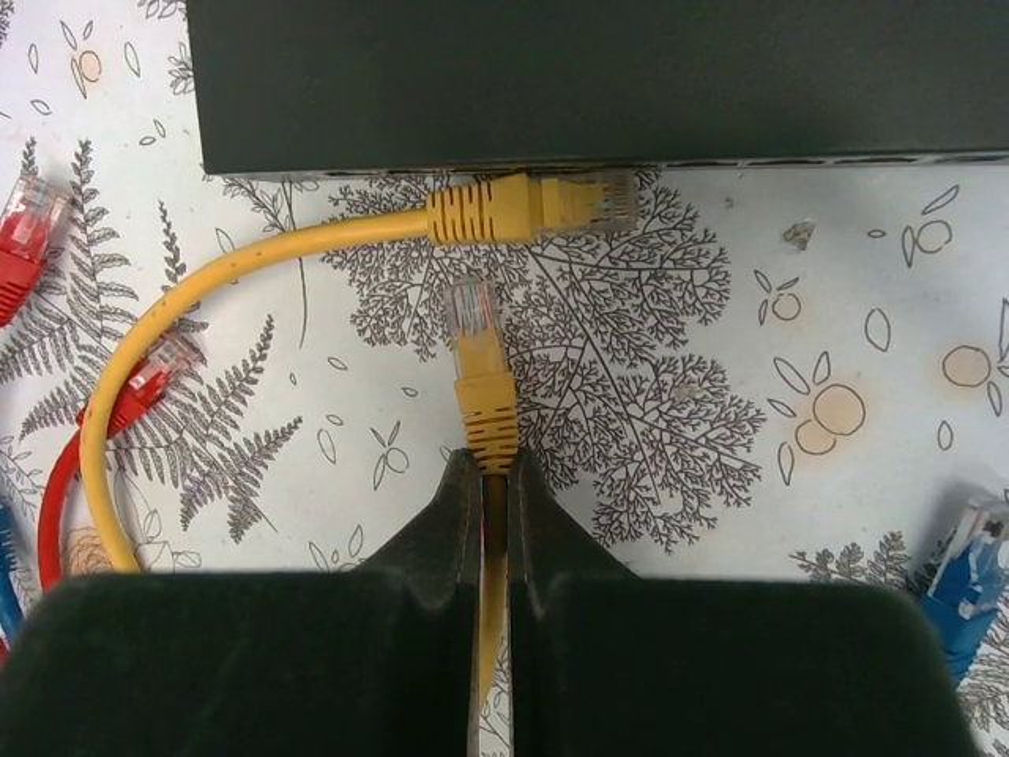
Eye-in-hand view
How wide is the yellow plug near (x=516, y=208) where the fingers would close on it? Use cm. roughly 1.2 centimetres
